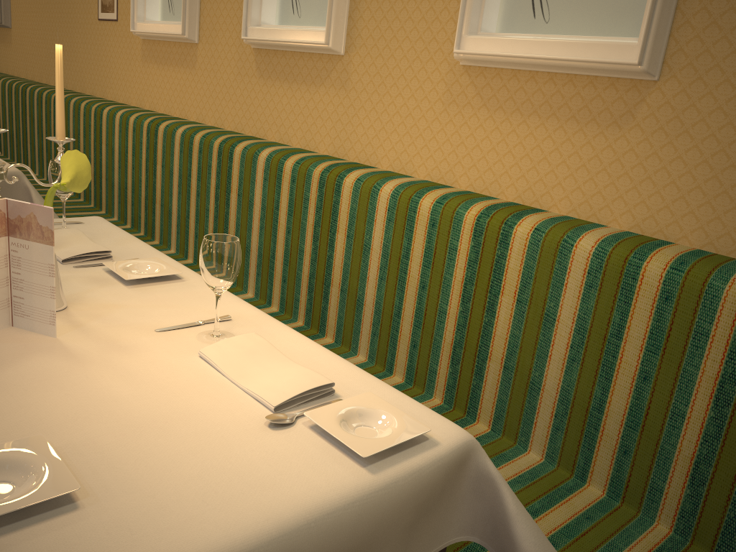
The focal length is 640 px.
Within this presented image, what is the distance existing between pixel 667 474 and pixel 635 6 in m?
1.25

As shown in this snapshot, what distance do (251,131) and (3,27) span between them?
420 centimetres

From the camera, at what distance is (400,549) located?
107 centimetres

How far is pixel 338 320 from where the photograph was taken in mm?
2461

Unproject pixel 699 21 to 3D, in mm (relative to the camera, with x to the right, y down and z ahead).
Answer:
(825, -634, 1585)

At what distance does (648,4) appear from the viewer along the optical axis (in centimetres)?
161

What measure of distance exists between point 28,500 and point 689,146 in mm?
1626

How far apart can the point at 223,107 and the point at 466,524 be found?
259 cm

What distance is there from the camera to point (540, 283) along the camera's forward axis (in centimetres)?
179

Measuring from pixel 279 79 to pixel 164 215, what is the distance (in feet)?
3.51

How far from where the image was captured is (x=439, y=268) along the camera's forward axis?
2.06 metres

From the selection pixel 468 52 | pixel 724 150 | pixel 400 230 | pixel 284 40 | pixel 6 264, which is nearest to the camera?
pixel 6 264

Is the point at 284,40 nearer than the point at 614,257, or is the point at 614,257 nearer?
the point at 614,257

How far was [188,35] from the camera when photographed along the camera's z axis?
3.31 m

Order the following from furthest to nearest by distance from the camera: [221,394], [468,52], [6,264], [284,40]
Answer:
[284,40], [468,52], [6,264], [221,394]

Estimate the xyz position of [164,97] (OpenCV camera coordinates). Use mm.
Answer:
(-1174, -1033, 3686)

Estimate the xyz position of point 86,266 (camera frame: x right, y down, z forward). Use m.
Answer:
(-0.78, -0.03, 1.76)

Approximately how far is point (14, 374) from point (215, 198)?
197 centimetres

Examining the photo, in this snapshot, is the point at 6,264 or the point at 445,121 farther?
the point at 445,121

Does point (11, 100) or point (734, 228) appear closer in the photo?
point (734, 228)

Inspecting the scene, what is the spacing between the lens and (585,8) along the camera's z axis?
6.13 ft

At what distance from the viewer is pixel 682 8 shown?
161 cm

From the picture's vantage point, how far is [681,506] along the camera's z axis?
61.8 inches
